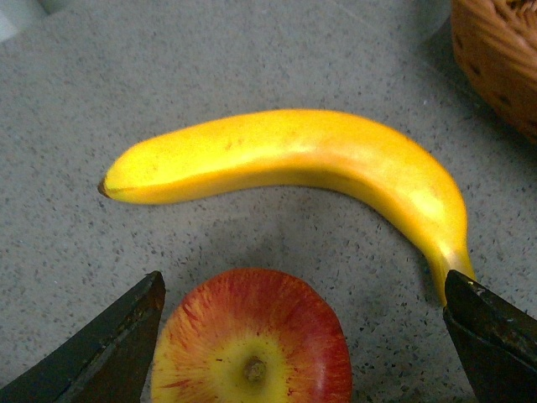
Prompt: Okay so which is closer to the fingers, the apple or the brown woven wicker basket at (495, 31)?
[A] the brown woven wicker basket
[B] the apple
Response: [B]

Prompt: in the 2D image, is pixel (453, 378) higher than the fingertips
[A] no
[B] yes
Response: [A]

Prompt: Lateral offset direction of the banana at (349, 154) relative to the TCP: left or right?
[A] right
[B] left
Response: [A]

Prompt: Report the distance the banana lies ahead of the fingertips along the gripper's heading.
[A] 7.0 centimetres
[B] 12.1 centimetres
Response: [A]

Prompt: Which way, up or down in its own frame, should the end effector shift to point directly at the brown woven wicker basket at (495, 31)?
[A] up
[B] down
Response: [A]

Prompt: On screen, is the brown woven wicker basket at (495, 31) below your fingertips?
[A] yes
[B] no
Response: [B]

